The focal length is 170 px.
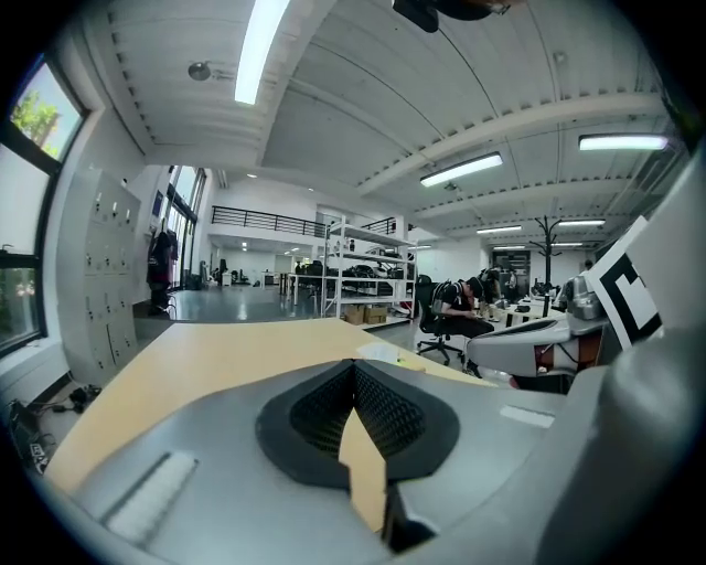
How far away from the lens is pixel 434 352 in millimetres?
2059

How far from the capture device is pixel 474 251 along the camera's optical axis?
4680 millimetres

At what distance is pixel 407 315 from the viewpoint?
11.629ft

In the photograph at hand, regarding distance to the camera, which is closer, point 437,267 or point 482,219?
point 482,219

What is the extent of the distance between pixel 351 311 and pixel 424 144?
2773 millimetres

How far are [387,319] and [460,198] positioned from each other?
10.080ft

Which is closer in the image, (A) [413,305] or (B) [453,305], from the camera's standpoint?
(B) [453,305]

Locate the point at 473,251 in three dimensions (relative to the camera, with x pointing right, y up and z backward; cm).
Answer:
(392.8, 91.9, -469.8)

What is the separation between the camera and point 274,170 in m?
2.24

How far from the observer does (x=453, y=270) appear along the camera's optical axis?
5.05 metres

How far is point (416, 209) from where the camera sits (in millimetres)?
3988

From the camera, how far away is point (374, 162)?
2.33 metres

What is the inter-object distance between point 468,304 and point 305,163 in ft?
10.16

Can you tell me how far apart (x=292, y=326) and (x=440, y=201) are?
4023mm

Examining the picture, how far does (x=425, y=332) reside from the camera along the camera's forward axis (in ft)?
6.81

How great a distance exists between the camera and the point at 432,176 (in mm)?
2008

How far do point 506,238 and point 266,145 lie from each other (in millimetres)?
7002

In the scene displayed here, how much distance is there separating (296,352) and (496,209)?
493.4 cm

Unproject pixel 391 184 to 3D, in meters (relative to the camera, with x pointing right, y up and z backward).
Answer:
(0.743, 1.834, -2.946)

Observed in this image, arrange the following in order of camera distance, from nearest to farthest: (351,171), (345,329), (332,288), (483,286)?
(345,329) → (483,286) → (351,171) → (332,288)

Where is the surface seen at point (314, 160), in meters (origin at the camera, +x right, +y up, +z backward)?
(-0.597, 1.883, -2.288)

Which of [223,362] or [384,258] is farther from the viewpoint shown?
[384,258]

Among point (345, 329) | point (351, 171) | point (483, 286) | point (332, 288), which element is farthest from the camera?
point (332, 288)
